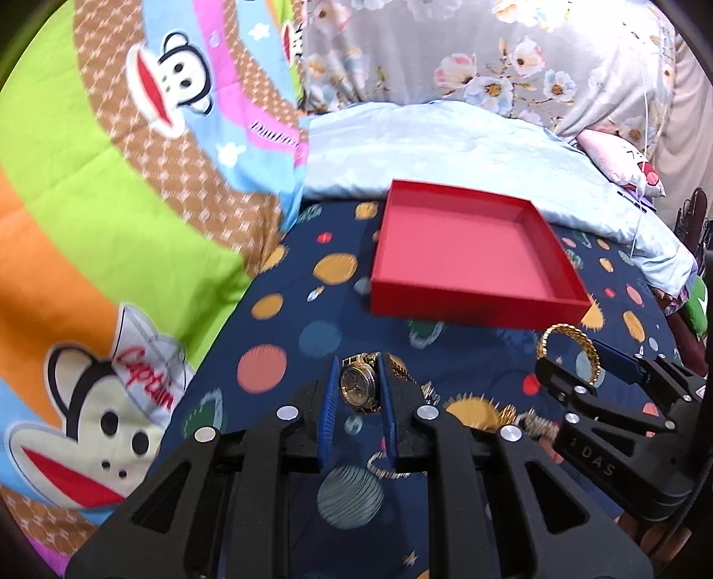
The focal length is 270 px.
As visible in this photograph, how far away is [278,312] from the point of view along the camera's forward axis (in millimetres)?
286

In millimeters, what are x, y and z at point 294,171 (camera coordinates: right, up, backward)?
(-112, 210, -450)

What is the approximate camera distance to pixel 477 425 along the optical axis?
0.633 ft

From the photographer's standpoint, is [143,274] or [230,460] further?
[143,274]

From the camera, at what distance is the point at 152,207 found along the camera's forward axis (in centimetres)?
22.9

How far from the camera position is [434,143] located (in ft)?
2.042

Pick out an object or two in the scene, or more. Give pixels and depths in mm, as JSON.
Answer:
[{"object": "gold watch", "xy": [358, 385], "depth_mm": 116}, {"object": "bed", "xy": [468, 147], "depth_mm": 618}]

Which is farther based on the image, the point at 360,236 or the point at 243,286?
the point at 360,236

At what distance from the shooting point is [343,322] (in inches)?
10.84

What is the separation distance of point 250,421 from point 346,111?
100.3 centimetres

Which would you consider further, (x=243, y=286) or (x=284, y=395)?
(x=243, y=286)

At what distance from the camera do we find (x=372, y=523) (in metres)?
0.141

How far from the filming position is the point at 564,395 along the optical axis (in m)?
0.114

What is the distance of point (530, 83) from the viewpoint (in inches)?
28.74

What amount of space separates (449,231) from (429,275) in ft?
0.361

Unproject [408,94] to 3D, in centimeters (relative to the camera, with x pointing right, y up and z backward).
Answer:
(22.0, 82.8, -93.5)

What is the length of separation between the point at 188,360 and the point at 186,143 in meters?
0.299

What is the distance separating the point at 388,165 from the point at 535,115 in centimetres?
98.0
